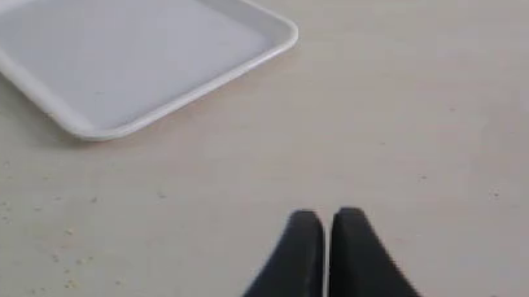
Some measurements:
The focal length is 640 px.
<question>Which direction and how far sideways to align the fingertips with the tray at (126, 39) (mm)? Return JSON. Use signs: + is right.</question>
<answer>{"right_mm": -164}</answer>
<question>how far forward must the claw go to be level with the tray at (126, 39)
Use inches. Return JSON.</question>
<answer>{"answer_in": 16.2}</answer>
